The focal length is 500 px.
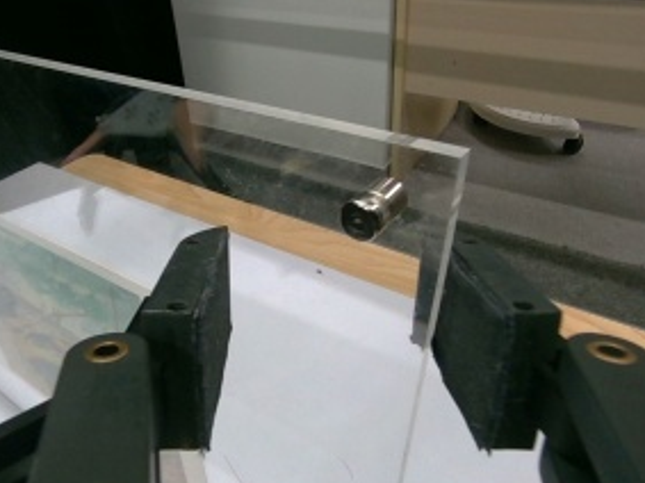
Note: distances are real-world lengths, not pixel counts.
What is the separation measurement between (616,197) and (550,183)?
0.181 m

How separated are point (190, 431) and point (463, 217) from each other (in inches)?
58.65

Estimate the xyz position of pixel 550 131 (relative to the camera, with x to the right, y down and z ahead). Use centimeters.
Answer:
(74.1, -36.2, 167.0)

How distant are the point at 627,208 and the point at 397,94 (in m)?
0.743

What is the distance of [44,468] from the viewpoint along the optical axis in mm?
48

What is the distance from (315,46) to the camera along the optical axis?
55.53 inches

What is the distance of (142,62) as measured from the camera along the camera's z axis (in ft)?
4.104

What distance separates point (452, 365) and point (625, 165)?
1857 millimetres

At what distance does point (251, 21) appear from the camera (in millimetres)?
1451

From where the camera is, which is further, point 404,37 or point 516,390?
point 404,37

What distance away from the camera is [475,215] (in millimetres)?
1500

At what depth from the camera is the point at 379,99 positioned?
142.6cm

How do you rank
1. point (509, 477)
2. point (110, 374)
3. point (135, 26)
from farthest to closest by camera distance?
1. point (135, 26)
2. point (509, 477)
3. point (110, 374)

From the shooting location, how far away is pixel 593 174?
5.341 ft

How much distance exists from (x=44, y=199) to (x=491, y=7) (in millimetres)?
1237

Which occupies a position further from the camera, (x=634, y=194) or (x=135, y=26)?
(x=634, y=194)

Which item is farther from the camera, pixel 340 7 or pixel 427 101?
pixel 427 101

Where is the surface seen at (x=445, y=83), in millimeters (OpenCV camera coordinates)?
(326, -423, 1343)

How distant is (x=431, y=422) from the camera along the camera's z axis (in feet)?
0.999

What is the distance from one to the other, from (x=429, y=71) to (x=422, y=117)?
11.26 inches

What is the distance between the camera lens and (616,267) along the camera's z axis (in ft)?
4.306

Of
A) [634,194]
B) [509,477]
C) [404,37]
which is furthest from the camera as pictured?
[634,194]

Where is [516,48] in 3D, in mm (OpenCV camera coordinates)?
(461, -461, 1212)
